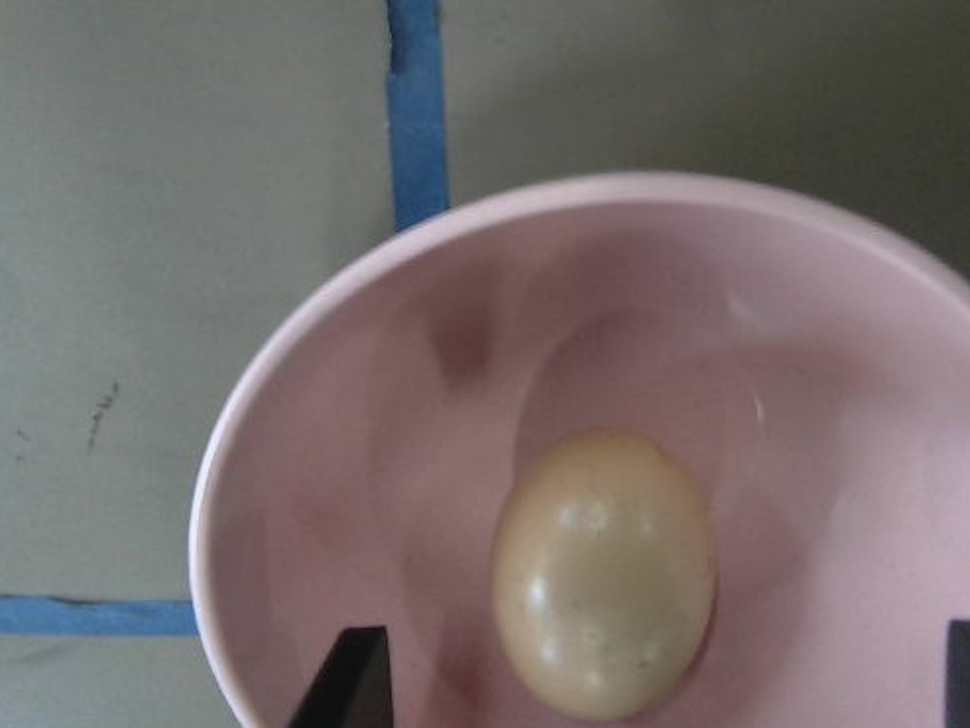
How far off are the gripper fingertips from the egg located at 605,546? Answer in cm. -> The gap from the gripper tips to the egg located at 605,546 is around 2.0 cm.
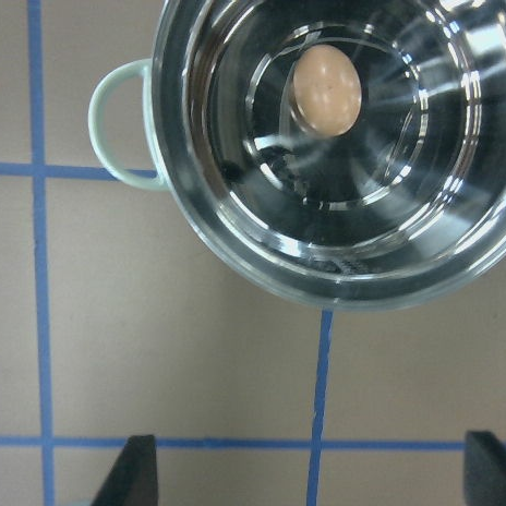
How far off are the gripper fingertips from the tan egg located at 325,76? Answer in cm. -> The gap from the gripper tips to the tan egg located at 325,76 is around 23.9 cm.
